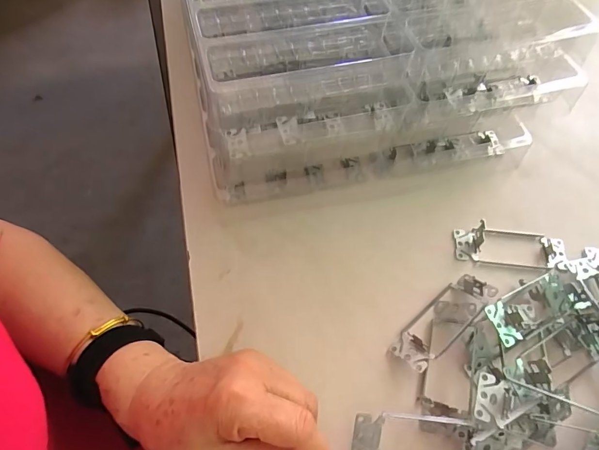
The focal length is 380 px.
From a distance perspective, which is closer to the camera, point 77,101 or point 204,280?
point 204,280

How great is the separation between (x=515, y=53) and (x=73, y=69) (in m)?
1.728

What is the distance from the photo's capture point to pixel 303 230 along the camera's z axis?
378 millimetres

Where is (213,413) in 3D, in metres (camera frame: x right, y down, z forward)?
(-0.052, 0.114, 0.229)

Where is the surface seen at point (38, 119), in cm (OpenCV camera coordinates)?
(-94.0, -37.9, 136.0)

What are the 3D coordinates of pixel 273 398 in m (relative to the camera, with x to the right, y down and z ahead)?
(-0.016, 0.110, 0.241)

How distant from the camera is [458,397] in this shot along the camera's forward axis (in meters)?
0.299

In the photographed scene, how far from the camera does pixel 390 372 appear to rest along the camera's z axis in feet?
1.015

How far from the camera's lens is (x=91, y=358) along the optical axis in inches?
11.38

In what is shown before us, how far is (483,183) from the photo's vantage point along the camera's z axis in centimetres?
40.0

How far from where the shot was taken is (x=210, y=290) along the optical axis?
0.344 meters

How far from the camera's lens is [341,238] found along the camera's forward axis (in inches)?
14.78

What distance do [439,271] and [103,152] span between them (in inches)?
50.57

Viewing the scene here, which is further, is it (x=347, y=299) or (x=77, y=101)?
(x=77, y=101)

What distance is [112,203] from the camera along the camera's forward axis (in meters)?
1.259

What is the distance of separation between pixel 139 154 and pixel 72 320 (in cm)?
113.0

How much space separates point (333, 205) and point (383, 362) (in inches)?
6.19

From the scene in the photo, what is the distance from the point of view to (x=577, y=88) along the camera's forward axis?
0.342m

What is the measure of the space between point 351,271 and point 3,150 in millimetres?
1382

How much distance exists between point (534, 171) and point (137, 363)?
43.2 centimetres

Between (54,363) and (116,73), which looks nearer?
(54,363)

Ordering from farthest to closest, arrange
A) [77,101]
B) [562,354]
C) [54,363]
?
[77,101], [562,354], [54,363]

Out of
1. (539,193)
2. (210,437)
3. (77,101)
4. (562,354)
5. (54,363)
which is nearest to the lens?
(210,437)
